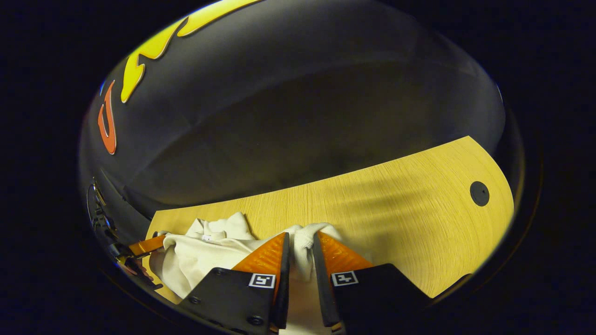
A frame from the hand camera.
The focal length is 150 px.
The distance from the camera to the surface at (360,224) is 6.4 inches.
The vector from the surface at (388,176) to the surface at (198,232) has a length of 14.6 inches.
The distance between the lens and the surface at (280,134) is 7.8 inches.
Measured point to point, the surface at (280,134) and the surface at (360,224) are 6.7 inches apart.
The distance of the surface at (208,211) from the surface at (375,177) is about 14.0 inches.
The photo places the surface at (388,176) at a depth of 7.8 inches.
